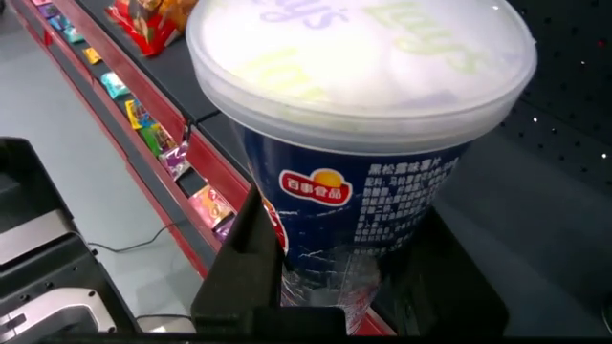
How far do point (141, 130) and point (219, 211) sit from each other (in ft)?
1.26

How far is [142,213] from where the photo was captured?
50.28 inches

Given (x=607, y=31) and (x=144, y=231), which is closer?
(x=607, y=31)

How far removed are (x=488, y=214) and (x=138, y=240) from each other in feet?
4.10

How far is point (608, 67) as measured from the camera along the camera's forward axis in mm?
290

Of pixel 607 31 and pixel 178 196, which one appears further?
pixel 178 196

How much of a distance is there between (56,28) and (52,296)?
4.156ft

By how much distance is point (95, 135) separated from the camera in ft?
4.90

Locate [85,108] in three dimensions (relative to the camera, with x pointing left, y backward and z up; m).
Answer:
(1.105, -1.581, 0.338)

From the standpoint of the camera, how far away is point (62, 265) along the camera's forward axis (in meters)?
0.44

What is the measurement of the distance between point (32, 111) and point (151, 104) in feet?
5.38

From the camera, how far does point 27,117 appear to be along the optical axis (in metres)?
1.54

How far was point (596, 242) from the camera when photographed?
0.991 feet

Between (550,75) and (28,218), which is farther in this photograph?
(28,218)

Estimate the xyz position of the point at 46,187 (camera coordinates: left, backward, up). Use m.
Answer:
(0.408, -0.495, -0.020)

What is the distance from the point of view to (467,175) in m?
0.35

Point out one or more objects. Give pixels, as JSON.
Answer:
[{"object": "white lid", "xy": [363, 66]}]

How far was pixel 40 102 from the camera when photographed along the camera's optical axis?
1.59m
